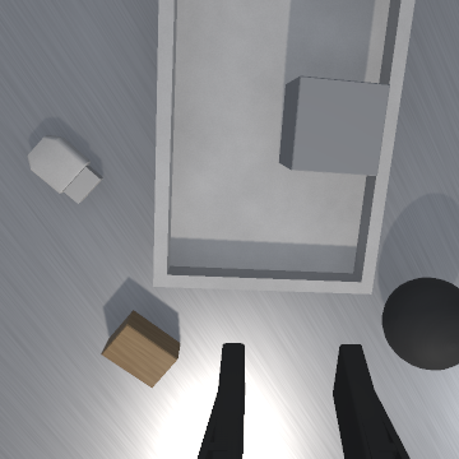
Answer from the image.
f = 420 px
Would you say the cube near (333,125) is less than 10 centimetres from the gripper's fingertips? Nope
If the jaws kept going straight ahead, would they pass within 5 centimetres of the ball? Nope
Across and up/down, how far is the tray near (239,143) from where the TCP is pointing in cm? Answer in a sentence. To point right at the tray, I need to shift 2.0 centimetres to the left and 1.3 centimetres up.
Along the gripper's pointing direction, how far is the fingertip plane from the ball in cm? Answer in a sentence. The remaining forward travel before the fingers are even with the ball is 9.7 centimetres.
